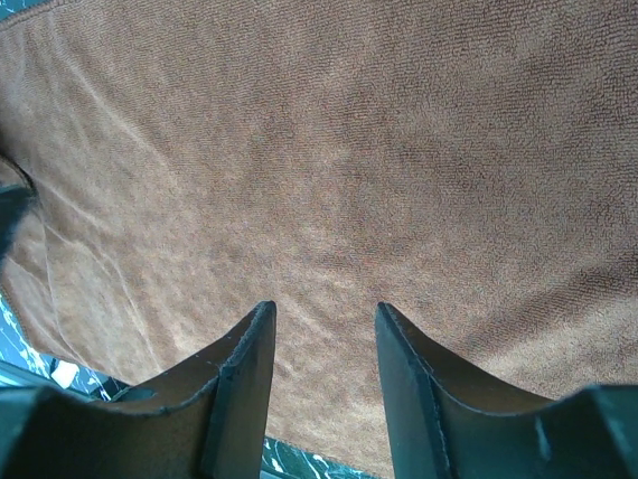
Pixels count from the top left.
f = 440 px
how far away is the surface at (195, 251) from the surface at (141, 245)
52 millimeters
Q: distance between the surface at (588, 266) and the surface at (365, 312)?
99 millimeters
Which one is more distant from the lens: the surface at (588, 266) or the surface at (320, 454)?
the surface at (320, 454)
Distance of the surface at (356, 25) relative to the surface at (320, 454)?
257 millimeters
Find the depth of the surface at (365, 312).
213 millimeters
